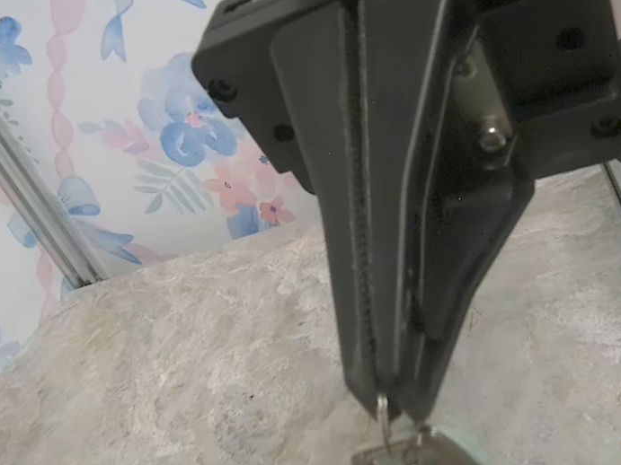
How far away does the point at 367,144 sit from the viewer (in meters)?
0.12

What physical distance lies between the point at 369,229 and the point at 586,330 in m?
0.34

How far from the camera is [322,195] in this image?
0.12 meters

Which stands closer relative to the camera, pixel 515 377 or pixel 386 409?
pixel 386 409

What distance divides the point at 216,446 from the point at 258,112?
374 mm

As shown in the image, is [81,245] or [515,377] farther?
[81,245]

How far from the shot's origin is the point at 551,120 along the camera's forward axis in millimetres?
147

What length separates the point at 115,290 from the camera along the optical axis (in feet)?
2.63

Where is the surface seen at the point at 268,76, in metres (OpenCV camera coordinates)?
(-0.010, -0.037, 0.150)

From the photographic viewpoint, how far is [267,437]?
46.2cm

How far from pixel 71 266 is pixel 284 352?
19.23 inches

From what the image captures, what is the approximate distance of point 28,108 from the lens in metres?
0.81

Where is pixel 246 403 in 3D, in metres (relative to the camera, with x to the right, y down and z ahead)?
(-0.047, 0.126, 0.504)

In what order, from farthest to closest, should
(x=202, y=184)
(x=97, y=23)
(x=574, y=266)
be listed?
(x=202, y=184) > (x=97, y=23) > (x=574, y=266)

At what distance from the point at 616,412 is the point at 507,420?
64mm

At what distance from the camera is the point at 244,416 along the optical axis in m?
0.49

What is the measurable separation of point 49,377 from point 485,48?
67.6 cm

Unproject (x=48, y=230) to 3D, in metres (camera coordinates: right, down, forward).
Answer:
(-0.354, -0.007, 0.881)

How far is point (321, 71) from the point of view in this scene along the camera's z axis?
12.6 centimetres

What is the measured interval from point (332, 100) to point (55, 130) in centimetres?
78.3

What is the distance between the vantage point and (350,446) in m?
0.41

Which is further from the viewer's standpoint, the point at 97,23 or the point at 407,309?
the point at 97,23

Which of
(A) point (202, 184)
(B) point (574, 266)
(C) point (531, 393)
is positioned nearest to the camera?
(C) point (531, 393)
